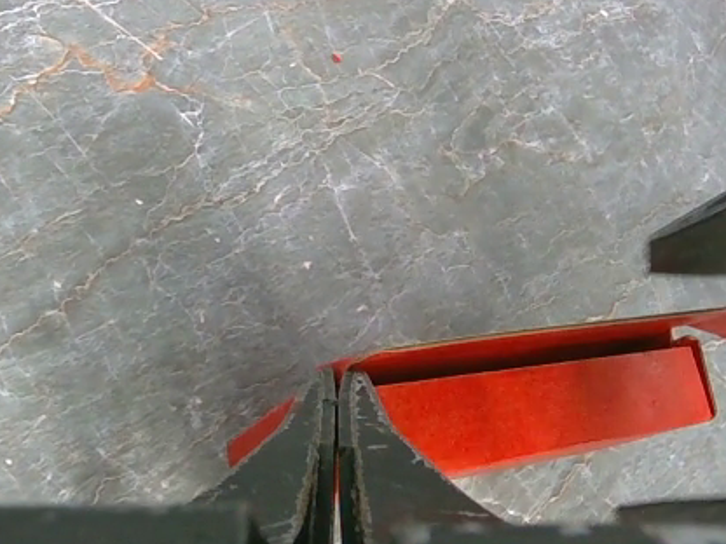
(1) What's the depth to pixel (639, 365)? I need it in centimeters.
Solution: About 19.5 cm
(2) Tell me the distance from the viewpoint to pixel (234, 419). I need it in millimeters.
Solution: About 225 mm
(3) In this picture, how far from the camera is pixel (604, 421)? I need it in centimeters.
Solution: About 18.5 cm
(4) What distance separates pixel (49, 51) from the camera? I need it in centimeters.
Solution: About 23.4 cm
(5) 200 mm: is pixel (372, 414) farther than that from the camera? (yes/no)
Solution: No
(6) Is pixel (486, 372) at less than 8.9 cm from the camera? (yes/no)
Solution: No
